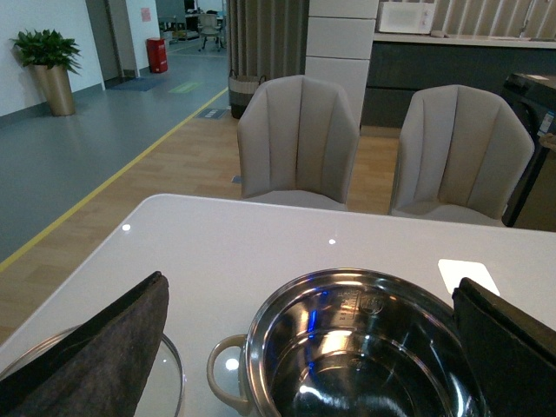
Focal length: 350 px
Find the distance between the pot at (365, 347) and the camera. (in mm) about 420 mm
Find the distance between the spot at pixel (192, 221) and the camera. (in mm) about 780 mm
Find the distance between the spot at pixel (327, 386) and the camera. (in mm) about 394 mm
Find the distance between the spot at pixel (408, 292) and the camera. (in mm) about 401 mm
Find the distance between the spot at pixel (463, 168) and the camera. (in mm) about 1356 mm
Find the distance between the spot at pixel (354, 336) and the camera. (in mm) about 421 mm
